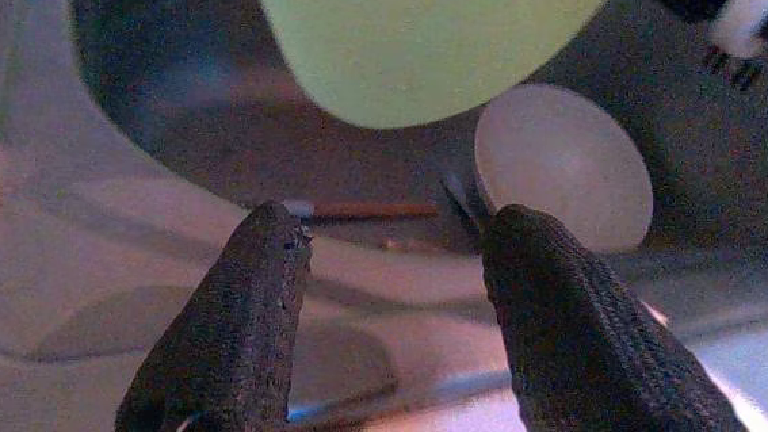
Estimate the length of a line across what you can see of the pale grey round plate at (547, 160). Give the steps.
True size ≈ 16.3 cm
Edge pixels: (475, 142), (650, 187)
Size in the image = √((650 - 475)² + (187 - 142)²) = 181 px
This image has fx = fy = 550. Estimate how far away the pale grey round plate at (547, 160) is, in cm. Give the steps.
Distance from the camera = focal length × true size / size in the image = 550 × 16.3 / 181 = 49.5 cm
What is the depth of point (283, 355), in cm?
7.5
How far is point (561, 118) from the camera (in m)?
0.51
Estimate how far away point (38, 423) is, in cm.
9.3
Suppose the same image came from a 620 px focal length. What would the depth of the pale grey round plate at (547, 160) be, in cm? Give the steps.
Distance from the camera = focal length × true size / size in the image = 620 × 16.3 / 181 = 55.8 cm
